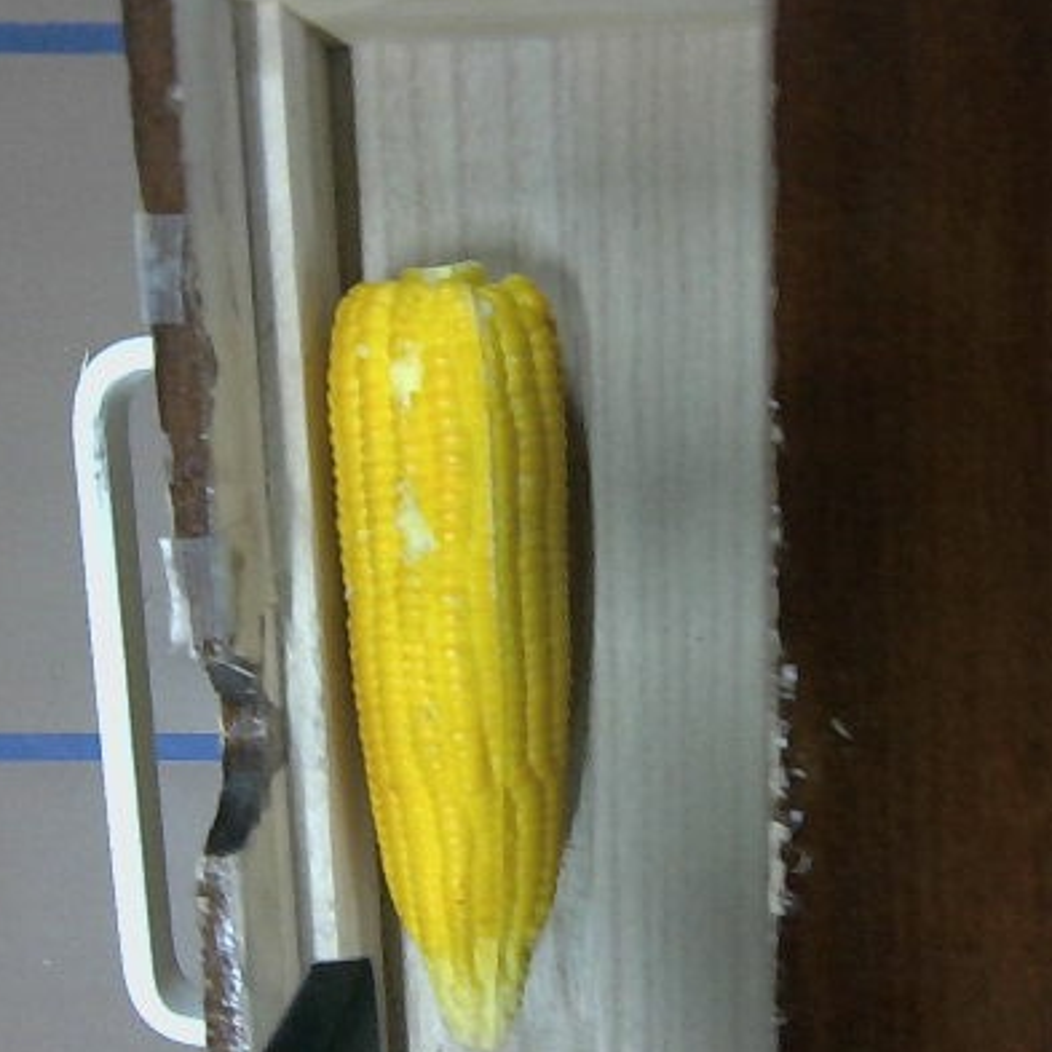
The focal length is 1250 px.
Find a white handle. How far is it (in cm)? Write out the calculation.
Position in the image: (164, 991)
Endpoints: (108, 348), (162, 1034)
Span in the image = sqrt((162 - 108)^2 + (1034 - 348)^2) = 688 px
True span ≈ 16.4 cm
Distance = focal length * true span / span in the image = 1250 * 16.4 / 688 = 29.8 cm
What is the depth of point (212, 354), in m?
0.24
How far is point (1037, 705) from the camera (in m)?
0.23
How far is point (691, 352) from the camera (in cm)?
30.3
